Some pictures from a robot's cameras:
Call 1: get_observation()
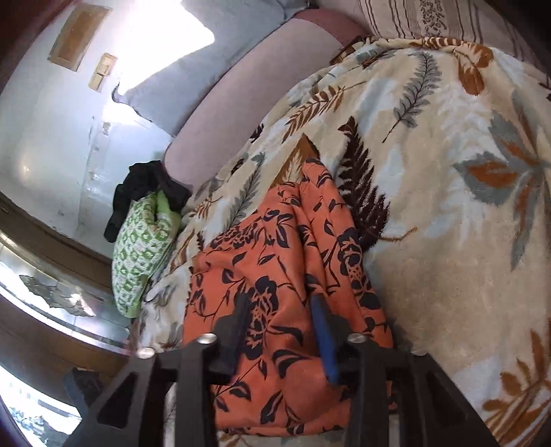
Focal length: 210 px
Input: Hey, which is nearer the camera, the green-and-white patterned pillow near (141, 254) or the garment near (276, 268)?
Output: garment
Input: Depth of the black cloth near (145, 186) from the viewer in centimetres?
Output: 62.2
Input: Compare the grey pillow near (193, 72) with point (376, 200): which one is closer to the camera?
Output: point (376, 200)
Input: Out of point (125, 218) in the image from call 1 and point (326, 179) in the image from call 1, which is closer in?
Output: point (326, 179) in the image from call 1
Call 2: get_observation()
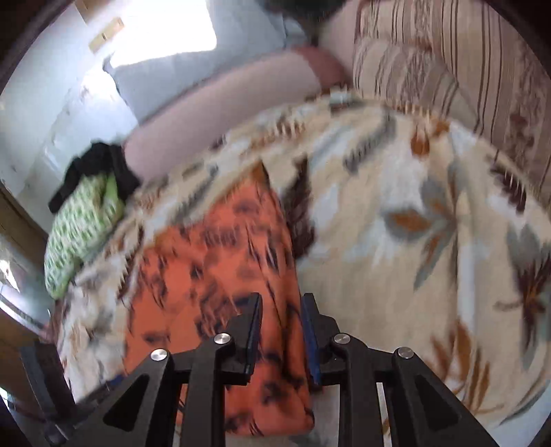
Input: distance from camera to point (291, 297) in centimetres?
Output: 17.4
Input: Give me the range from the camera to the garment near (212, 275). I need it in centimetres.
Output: 21.5
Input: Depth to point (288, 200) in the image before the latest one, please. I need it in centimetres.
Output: 21.4
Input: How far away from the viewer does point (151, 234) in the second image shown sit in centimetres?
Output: 41.5
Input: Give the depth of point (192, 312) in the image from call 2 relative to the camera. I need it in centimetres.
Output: 19.3
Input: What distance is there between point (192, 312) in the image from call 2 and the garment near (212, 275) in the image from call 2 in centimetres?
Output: 4.5
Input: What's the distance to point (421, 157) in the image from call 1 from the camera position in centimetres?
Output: 16.6
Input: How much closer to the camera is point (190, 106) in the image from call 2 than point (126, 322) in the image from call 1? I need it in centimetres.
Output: 51.2
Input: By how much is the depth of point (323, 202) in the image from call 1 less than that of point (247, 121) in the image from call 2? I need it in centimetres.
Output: 30.3
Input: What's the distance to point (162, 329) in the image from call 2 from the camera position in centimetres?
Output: 18.9
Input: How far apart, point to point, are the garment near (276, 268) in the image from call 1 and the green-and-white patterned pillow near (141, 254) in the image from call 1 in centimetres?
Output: 60.9
